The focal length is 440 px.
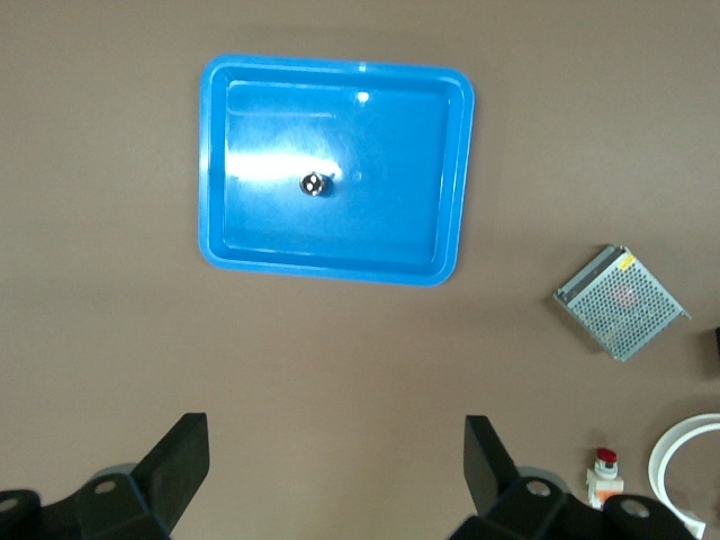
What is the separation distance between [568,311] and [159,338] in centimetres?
56.2

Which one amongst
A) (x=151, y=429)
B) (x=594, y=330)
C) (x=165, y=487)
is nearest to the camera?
(x=165, y=487)

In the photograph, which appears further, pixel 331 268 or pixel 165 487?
pixel 331 268

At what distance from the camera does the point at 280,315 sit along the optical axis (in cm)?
60.7

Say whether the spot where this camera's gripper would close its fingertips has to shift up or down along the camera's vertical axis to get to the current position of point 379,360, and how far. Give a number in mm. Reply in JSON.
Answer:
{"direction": "down", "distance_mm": 58}

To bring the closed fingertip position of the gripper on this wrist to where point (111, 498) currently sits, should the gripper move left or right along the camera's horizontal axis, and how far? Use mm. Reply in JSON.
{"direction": "left", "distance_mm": 48}

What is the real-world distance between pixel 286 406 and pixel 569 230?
0.460 metres

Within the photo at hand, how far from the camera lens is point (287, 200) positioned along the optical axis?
577 millimetres

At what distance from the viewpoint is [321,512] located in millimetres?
660

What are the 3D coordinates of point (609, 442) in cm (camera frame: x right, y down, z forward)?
(35.1, 24.0, 61.9)

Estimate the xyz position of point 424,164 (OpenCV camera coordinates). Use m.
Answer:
(0.078, -0.141, 0.561)

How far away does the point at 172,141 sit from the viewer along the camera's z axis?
571 millimetres

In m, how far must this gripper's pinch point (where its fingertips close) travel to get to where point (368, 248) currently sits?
0.431

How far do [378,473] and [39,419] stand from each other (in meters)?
0.518

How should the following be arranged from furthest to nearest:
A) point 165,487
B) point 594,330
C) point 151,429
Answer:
point 151,429, point 594,330, point 165,487

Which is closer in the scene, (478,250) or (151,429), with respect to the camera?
(478,250)

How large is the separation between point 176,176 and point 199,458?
20.25 inches

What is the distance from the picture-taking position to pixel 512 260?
0.578 meters

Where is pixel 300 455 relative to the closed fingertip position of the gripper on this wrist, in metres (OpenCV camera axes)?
(-0.083, 0.205, 0.480)

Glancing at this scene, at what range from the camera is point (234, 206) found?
0.582m

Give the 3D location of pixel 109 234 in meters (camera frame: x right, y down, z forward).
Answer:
(-0.350, -0.056, 0.597)

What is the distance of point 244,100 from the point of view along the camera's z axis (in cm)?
55.7

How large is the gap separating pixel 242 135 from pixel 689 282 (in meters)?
0.619

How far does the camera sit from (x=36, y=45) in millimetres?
557

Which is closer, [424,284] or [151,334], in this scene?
[424,284]

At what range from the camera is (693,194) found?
55.2 centimetres

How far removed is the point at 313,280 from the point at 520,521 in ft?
1.697
